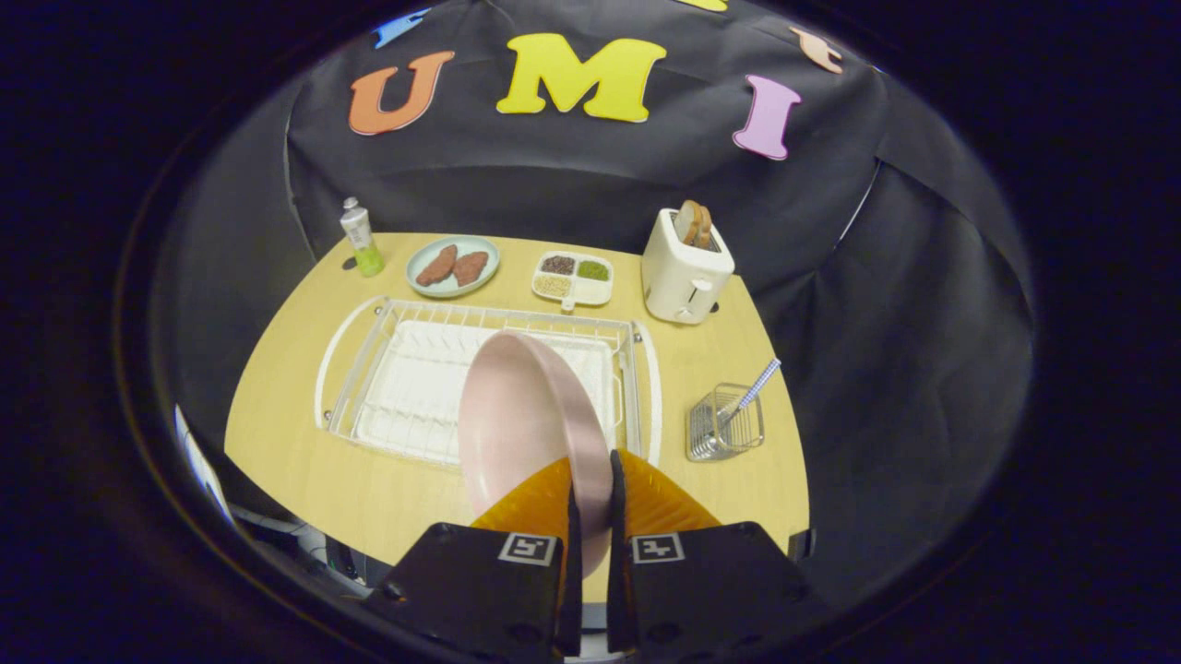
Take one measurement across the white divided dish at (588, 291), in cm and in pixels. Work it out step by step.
True span ≈ 17.0 cm
Edges: (534, 271), (613, 284)
Span in pixels = √((613 - 534)² + (284 - 271)²) = 80 px
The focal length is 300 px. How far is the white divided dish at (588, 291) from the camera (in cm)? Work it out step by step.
Distance from the camera = focal length · true span / span in pixels = 300 · 17.0 / 80 = 63.8 cm
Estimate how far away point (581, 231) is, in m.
0.754
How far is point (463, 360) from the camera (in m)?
0.434
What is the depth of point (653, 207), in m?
0.695
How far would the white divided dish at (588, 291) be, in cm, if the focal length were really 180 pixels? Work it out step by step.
Distance from the camera = focal length · true span / span in pixels = 180 · 17.0 / 80 = 38.2 cm
